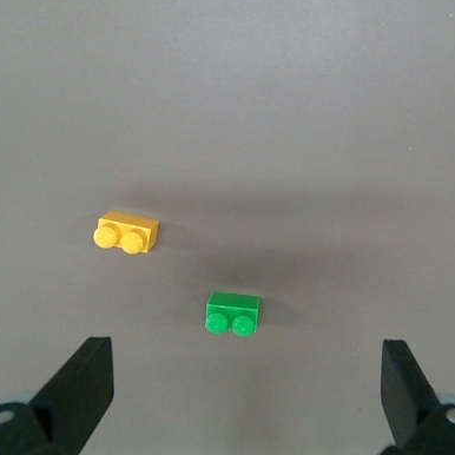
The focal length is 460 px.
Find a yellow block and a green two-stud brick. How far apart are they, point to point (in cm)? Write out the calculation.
Yellow block: at (129, 231), depth ≈ 53.0 cm
Green two-stud brick: at (233, 312), depth ≈ 54.9 cm
Offset across the image ≈ 15.6 cm
Depth offset = 54.9 − 53.0 = 1.9 cm
Distance = √(offset across the image² + depth offset²) = √(15.6² + 1.9²) = 15.7 cm
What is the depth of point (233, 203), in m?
0.570
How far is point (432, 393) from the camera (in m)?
0.118
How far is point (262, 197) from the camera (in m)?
0.568
